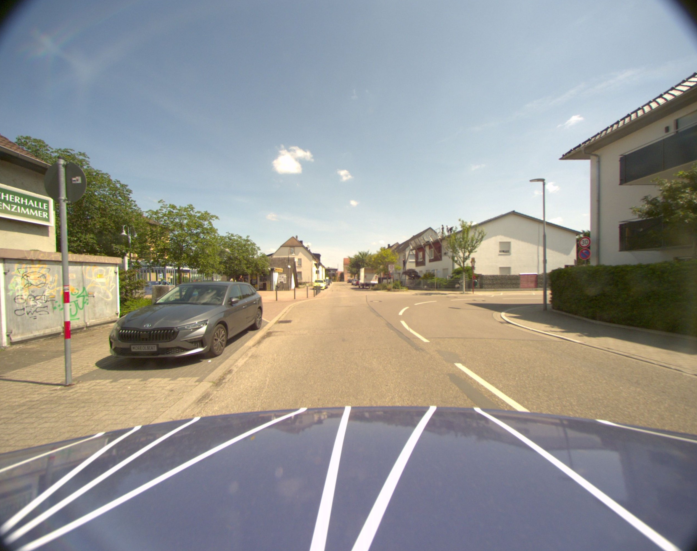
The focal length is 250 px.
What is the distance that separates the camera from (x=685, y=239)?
263 inches

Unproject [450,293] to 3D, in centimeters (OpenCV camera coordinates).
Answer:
(924, 168, 2280)

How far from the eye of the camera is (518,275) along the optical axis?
25745 mm

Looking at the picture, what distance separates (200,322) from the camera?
4692mm

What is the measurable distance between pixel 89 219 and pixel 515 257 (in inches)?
1523

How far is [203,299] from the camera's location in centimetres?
654

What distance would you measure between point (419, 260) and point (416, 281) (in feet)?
20.2

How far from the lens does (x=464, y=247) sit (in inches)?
897

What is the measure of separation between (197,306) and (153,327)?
2.18 m

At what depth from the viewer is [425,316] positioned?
35.1 feet

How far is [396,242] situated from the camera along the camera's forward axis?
78716mm

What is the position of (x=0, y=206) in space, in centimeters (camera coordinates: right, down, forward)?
(-951, -188, 690)

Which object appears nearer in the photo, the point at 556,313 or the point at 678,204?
the point at 678,204

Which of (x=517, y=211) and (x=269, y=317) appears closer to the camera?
(x=269, y=317)

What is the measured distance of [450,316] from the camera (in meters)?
10.9

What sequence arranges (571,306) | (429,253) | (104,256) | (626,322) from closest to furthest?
(626,322), (571,306), (104,256), (429,253)

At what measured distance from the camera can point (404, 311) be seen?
12204mm

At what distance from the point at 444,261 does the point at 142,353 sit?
1231 inches

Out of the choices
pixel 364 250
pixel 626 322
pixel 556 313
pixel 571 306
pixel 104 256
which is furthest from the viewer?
pixel 364 250

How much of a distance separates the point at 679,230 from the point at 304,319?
11487 mm

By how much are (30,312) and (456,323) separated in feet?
39.0

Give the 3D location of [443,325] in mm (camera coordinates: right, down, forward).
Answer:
(3311, 1751, 8763)

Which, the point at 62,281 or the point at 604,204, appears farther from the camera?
the point at 604,204
